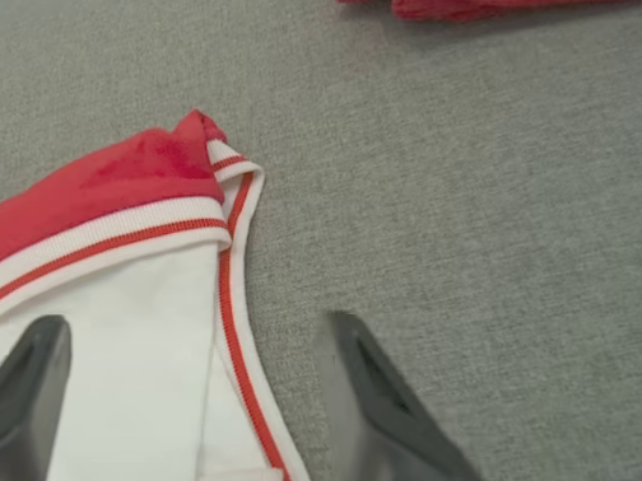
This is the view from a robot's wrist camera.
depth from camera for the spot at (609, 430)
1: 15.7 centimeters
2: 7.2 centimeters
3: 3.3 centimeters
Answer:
1: 15.7 centimeters
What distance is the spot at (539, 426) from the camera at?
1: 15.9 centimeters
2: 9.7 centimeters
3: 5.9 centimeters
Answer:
1: 15.9 centimeters
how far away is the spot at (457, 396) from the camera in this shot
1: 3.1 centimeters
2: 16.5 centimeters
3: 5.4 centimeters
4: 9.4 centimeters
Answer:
2: 16.5 centimeters
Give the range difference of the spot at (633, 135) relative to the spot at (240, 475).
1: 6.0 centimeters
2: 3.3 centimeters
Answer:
1: 6.0 centimeters
